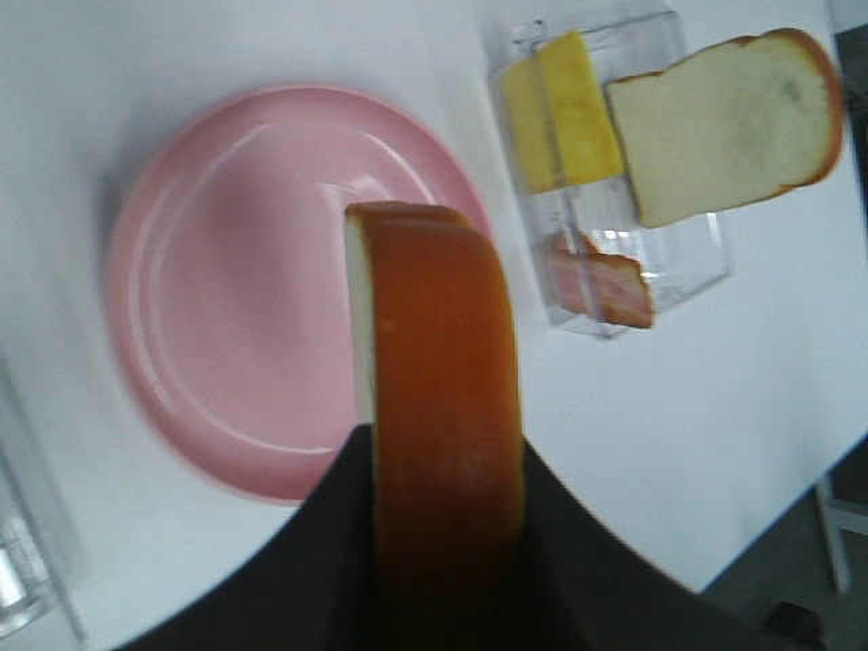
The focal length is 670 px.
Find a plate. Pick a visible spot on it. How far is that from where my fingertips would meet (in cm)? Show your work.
Where the fingertips would meet: pixel (431, 471), depth ≈ 12.1 cm
Plate: pixel (232, 312), depth ≈ 33.6 cm
Forward = object depth - fingertip depth = 33.6 - 12.1 = 21.5 cm
Right of the fingertips ≈ -10.0 cm
Down from the fingertips ≈ -2.3 cm
Straight-line distance = √(forward² + right² + down²) = √(21.5² + (-10.0)² + (-2.3)²) = 23.8 cm
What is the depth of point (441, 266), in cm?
9.2
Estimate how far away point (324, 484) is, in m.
0.094
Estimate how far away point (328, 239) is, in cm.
36.3
